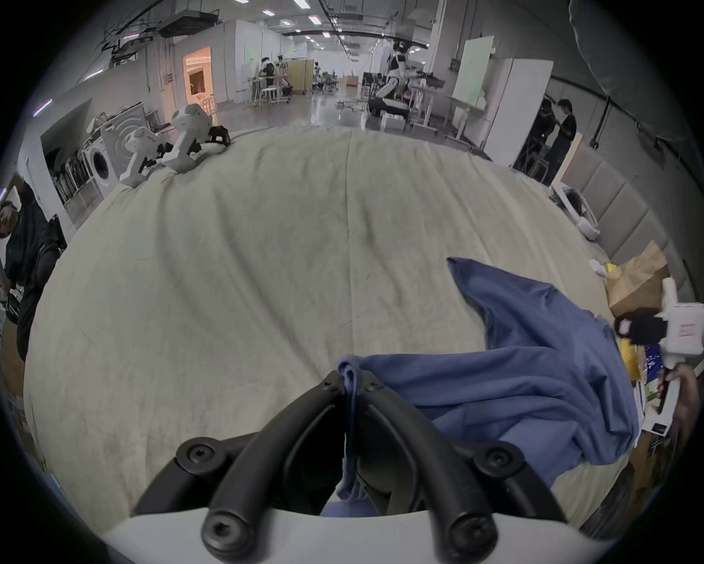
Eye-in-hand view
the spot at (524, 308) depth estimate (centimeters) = 20.4
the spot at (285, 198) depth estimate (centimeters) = 30.7
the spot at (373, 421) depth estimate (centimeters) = 7.2
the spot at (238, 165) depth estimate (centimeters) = 38.3
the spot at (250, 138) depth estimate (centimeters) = 50.7
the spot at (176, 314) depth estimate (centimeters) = 17.3
